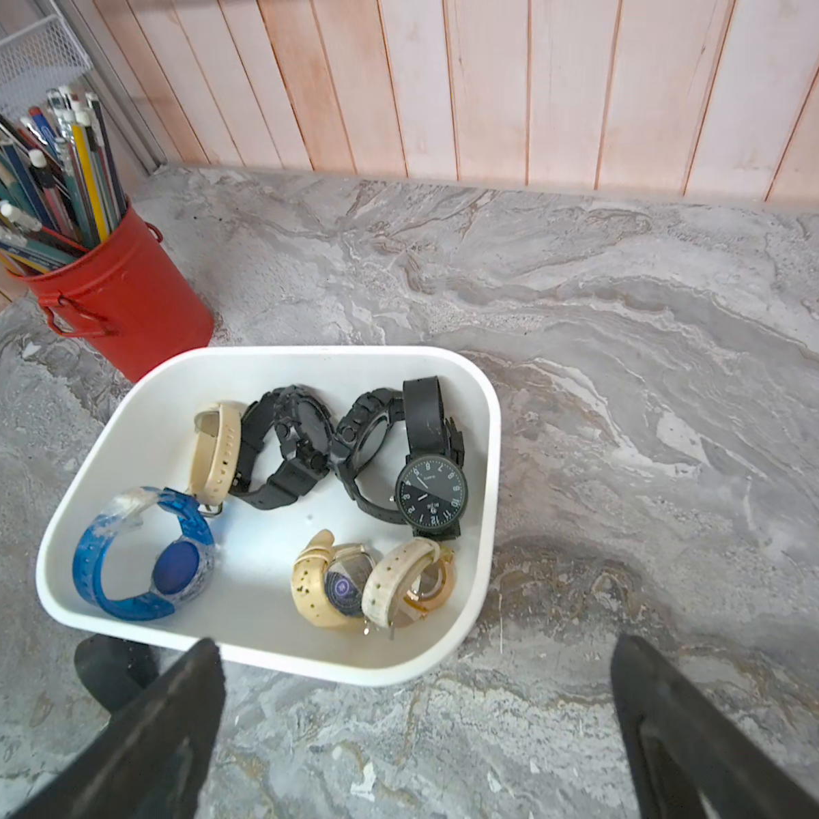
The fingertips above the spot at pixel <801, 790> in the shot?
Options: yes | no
yes
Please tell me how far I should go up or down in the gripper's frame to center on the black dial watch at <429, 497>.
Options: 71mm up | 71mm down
71mm down
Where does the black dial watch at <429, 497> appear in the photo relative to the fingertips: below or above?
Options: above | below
above
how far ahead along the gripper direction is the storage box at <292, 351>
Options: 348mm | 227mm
227mm
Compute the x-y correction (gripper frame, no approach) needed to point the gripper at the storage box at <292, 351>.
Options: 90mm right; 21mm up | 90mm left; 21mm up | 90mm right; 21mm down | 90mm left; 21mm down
90mm left; 21mm down
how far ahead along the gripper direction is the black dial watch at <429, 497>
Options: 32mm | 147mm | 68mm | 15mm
147mm
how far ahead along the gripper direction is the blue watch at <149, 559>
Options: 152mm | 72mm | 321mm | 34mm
152mm
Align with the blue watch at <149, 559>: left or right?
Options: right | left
left
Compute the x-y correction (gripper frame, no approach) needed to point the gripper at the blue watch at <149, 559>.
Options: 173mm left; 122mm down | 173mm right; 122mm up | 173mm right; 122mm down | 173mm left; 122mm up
173mm left; 122mm down
